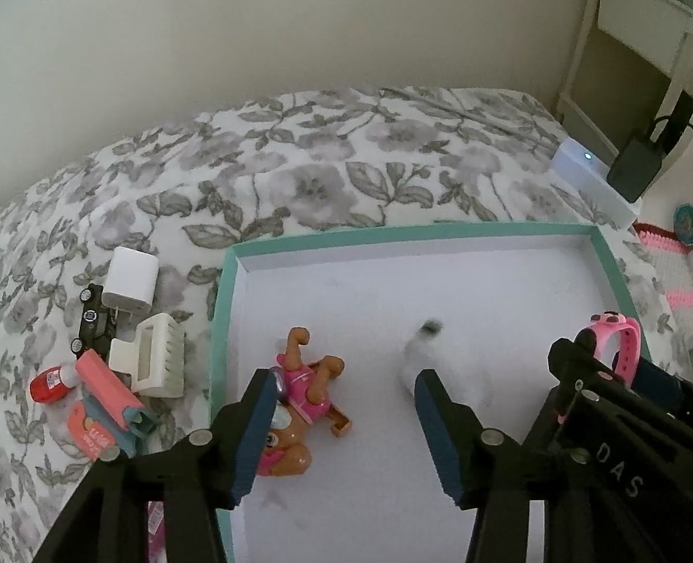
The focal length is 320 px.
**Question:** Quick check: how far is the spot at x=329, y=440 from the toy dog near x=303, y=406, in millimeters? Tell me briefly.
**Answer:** It comes to 33 mm.

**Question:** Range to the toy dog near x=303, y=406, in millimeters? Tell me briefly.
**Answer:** Around 152 mm.

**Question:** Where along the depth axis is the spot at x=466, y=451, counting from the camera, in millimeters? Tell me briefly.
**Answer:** 71 mm or so.

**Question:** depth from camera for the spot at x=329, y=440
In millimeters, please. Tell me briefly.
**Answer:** 166 mm, roughly.

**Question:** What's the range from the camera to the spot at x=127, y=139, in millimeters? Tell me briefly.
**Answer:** It's about 358 mm away.

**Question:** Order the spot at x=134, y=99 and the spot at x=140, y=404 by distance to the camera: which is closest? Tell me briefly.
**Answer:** Should be the spot at x=140, y=404.

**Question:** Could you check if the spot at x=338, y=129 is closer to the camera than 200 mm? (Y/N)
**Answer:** N

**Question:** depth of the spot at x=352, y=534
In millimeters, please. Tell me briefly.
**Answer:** The depth is 137 mm.

